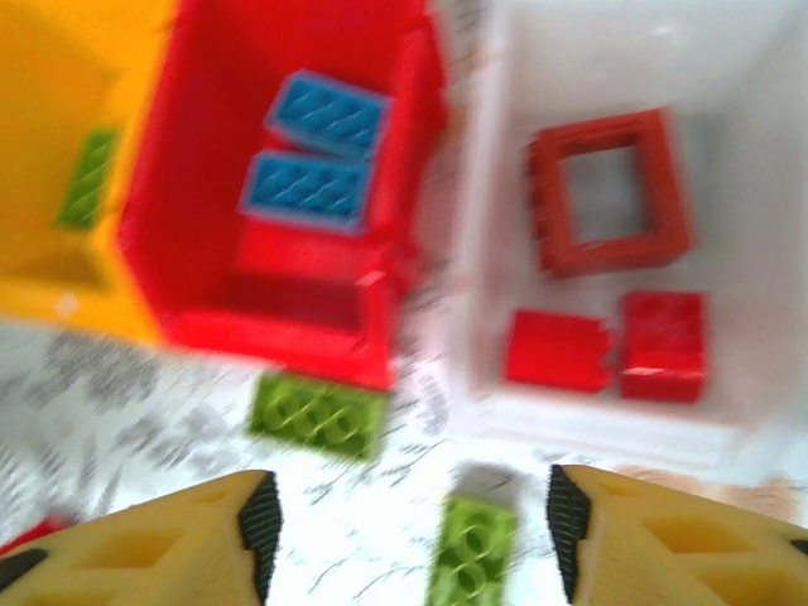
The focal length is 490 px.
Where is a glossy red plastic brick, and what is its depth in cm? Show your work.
Position in the image: (557, 350)
Edge pixels: (509, 344), (604, 357)
Size in the image = √((604 - 509)² + (357 - 344)²) = 96 px
Physical size ≈ 3.8 cm
Distance from the camera = focal length × physical size / size in the image = 490 × 3.8 / 96 = 19.4 cm
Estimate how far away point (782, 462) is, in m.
0.209
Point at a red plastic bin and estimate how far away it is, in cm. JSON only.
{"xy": [298, 297], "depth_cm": 26.6}
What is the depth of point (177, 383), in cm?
27.6
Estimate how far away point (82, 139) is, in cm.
30.4
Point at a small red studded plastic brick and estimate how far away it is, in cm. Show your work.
Position in the image: (663, 365)
Edge pixels: (663, 400), (666, 293)
Size in the image = √((666 - 663)² + (400 - 293)²) = 107 px
Physical size ≈ 4.6 cm
Distance from the camera = focal length × physical size / size in the image = 490 × 4.6 / 107 = 21.1 cm
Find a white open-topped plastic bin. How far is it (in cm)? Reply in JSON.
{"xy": [562, 62], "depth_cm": 21.6}
